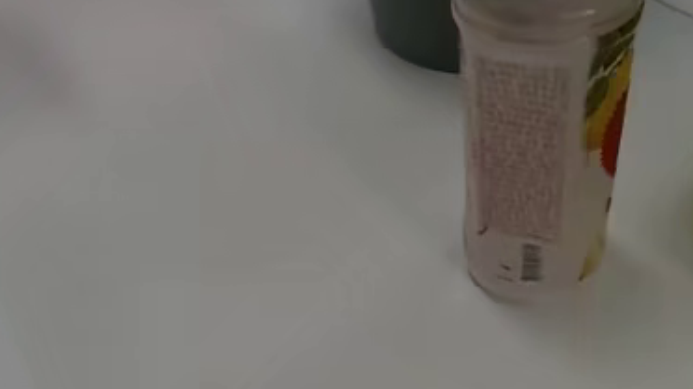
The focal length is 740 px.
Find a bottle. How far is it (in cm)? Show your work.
Pixel: (548, 2)
Endpoints: (461, 29), (634, 29)
Span in pixels = 634 − 461 = 173 px
Real span ≈ 6.0 cm
Depth = focal length × real span / span in pixels = 740 × 6.0 / 173 = 25.7 cm
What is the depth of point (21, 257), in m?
0.393
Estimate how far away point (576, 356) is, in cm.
33.0
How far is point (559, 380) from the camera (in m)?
0.322
